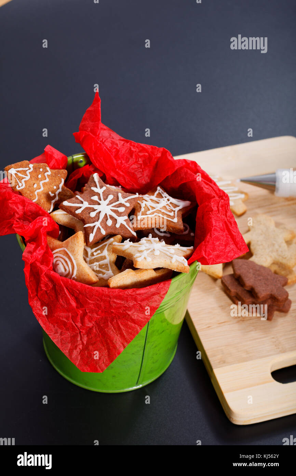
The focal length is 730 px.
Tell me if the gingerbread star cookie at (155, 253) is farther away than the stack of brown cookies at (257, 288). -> no
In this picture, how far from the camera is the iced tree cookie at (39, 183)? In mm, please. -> 624 millimeters
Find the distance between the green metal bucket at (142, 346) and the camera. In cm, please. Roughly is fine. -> 62 centimeters
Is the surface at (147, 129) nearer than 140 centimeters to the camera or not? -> yes
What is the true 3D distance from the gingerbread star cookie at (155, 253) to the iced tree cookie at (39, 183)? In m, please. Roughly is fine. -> 0.13 meters
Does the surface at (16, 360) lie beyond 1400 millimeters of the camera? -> no
